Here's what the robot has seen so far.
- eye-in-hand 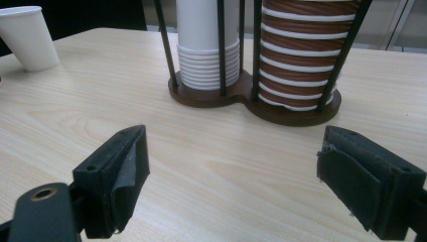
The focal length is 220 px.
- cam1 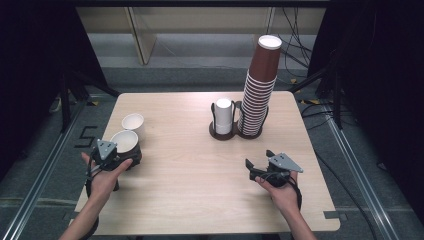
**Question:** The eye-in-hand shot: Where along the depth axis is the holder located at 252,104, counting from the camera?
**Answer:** approx. 0.236 m

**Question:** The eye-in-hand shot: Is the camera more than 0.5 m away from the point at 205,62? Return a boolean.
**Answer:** false

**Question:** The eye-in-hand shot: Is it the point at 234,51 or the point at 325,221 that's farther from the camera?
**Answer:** the point at 234,51

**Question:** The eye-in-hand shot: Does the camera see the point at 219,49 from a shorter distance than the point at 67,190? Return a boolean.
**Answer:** false

